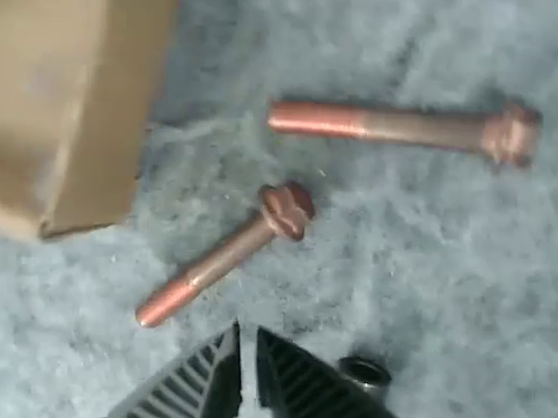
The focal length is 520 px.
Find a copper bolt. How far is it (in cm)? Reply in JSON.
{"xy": [505, 136], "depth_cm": 13.5}
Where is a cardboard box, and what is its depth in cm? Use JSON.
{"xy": [57, 101], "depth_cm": 15.9}
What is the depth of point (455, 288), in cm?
15.2
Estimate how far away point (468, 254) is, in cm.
15.0
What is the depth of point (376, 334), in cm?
16.0
